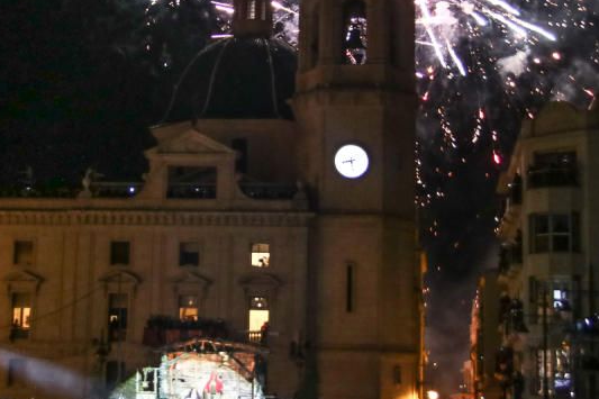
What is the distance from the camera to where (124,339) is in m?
67.2

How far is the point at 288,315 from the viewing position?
66376 mm

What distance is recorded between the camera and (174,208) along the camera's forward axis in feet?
222

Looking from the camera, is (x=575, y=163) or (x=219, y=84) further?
(x=219, y=84)

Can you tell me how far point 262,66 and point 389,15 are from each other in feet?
36.8

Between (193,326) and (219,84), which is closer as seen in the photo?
(193,326)

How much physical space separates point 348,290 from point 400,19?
1232 cm

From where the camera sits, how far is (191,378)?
176 feet

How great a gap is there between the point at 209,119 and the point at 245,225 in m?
9.16

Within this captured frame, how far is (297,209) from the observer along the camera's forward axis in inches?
2641

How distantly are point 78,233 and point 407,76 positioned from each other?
16382mm

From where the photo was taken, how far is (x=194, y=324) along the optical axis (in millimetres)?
65197

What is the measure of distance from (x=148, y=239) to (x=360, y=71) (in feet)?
39.4

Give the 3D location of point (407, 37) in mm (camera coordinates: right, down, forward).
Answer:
(4841, -7267, 68762)

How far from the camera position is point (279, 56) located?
78.2 meters

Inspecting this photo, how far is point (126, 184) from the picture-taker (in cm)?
7042

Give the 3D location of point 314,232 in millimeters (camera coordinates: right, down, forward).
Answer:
(636, 1429, 67424)

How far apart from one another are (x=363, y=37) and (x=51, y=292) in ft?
59.4

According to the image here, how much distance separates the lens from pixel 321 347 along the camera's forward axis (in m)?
66.0

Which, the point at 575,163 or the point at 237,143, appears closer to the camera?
the point at 575,163

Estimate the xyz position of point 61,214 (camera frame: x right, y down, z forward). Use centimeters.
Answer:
(-1080, 68, 6886)
